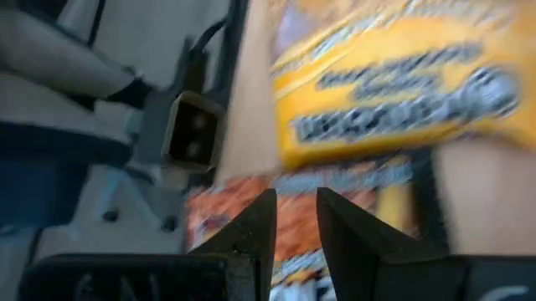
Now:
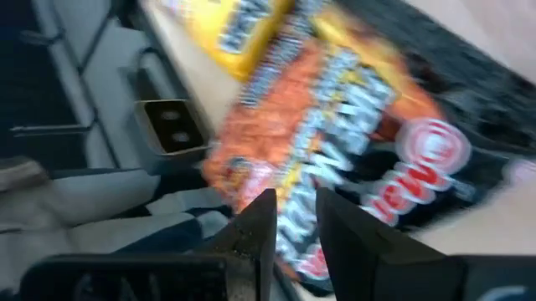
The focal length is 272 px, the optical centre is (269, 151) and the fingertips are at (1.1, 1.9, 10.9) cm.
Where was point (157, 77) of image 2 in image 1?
[212, 65]
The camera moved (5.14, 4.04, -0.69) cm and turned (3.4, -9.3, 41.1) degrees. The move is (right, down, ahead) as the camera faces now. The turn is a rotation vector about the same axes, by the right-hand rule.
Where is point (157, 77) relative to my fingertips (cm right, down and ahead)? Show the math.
In image 1: (212, 65)
Lens distortion: small
With the camera's turn undone = (212, 65) rotated by (-3.4, 9.3, -41.1) degrees = (219, 125)
Shift in x = 219 − 157 = 62 px
Pixels from centre = 219 − 269 = -50 px
Depth = (focal length × move right − pixels from centre × move ahead) / shift = (272 × 5.14 − (-50) × (-0.69)) / 62 = (1398.08 − 34.5) / 62 = 1363.58 / 62 = 22.0 cm
Right of the camera = (x − centre x) × depth / focal length = (157 − 269) × 22.0 / 272 = -9.1 cm
Down from the camera = (y − centre y) × depth / focal length = (77 − 151) × 22.0 / 272 = -6.0 cm
Offset = (right, down, depth) − fingertips = (-9.1, -6.0, 22.0) − (1.1, 1.9, 10.9) = (-10.2, -7.9, 11.1) cm
If I closed now, would that point be between the fingertips? no
